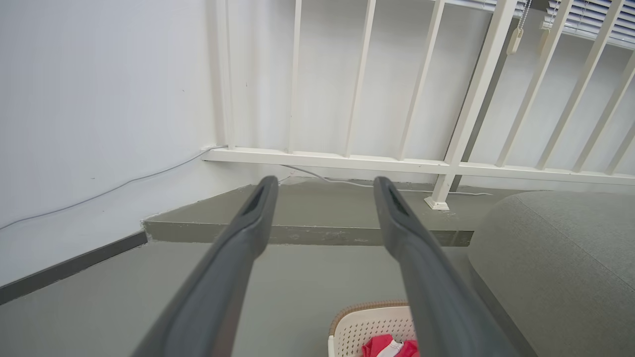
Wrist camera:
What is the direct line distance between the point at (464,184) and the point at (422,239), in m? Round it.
1.24 meters.
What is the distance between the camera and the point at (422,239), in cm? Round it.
7 centimeters.
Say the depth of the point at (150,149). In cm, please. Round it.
64 centimeters.
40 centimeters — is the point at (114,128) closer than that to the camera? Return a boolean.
False
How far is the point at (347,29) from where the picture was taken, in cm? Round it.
87 centimeters.
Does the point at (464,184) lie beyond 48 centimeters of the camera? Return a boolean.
True
